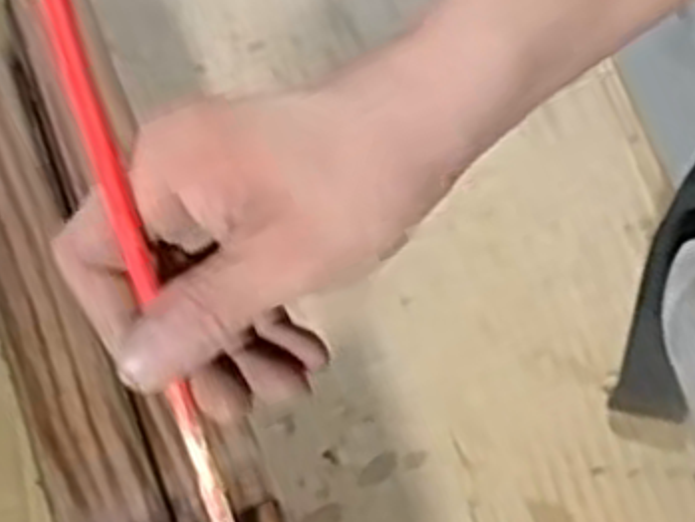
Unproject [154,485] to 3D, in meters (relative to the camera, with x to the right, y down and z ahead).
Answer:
(-0.070, 0.082, 0.504)

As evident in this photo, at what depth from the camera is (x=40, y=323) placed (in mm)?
554

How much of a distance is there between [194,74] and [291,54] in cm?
5.1

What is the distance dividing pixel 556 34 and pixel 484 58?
0.027m

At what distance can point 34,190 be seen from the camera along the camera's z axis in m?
0.581

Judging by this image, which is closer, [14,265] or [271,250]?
[271,250]

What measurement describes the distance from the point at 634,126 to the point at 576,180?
0.043 meters

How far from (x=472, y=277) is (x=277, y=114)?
0.230 m

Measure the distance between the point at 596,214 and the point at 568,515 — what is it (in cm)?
15.3

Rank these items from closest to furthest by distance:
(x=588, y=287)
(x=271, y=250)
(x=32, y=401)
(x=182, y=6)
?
(x=271, y=250), (x=32, y=401), (x=588, y=287), (x=182, y=6)

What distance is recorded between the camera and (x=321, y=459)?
22.65 inches

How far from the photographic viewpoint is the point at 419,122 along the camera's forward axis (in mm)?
403

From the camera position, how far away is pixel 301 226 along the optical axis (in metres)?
0.391

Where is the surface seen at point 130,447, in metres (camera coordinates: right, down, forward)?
(-0.080, 0.069, 0.511)

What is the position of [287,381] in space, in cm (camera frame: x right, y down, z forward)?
(-1.8, 3.8, 42.8)

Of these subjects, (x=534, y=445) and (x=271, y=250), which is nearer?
(x=271, y=250)

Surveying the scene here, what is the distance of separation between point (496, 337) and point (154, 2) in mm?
274

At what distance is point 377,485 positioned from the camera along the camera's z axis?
56.4cm

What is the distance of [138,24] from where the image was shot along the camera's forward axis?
72.4 cm

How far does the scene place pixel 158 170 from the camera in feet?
1.294

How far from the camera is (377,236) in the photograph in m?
0.401

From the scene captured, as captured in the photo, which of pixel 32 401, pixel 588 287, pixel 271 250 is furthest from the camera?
pixel 588 287
